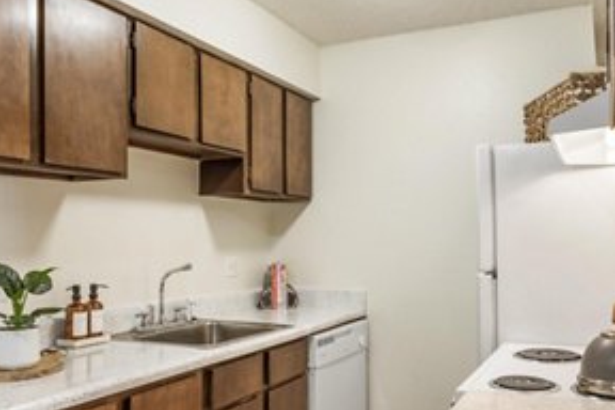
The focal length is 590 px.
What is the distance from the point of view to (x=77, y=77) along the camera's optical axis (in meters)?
2.04

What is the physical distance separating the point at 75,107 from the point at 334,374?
172 cm

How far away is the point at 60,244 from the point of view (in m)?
2.29

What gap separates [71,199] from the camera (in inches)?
92.6

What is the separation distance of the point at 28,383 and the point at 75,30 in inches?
44.5

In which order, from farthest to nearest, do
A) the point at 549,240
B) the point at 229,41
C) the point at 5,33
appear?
the point at 229,41, the point at 549,240, the point at 5,33

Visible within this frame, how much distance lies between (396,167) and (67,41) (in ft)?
6.12

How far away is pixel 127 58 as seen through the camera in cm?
224

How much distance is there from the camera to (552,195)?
86.7 inches

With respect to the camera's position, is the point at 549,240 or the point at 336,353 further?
the point at 336,353

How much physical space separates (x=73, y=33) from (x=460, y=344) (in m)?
2.31

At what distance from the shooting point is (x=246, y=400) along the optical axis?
2282mm

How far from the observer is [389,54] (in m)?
3.38

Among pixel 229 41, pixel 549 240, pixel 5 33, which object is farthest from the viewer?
pixel 229 41

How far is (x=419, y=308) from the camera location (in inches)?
126

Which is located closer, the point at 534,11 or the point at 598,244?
the point at 598,244

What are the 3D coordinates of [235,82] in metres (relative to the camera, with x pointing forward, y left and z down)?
(2.86, 0.33, -0.58)

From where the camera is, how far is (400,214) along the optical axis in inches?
129

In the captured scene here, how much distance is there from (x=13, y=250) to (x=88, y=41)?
2.51 ft

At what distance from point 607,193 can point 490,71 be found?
3.96 feet

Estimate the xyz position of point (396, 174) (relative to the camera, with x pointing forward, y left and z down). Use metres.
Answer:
(3.32, -0.51, -0.17)

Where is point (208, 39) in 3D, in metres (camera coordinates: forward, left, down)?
(2.61, 0.42, -0.70)

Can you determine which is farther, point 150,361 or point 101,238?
point 101,238
